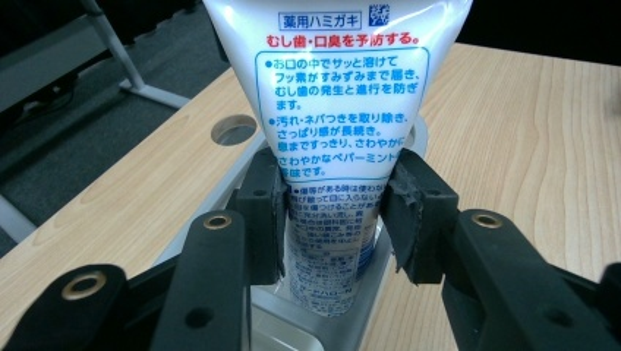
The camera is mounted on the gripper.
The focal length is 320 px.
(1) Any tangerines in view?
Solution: no
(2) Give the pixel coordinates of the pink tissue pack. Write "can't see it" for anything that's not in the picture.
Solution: can't see it
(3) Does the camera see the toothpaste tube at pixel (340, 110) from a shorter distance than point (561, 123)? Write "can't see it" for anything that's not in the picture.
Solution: yes
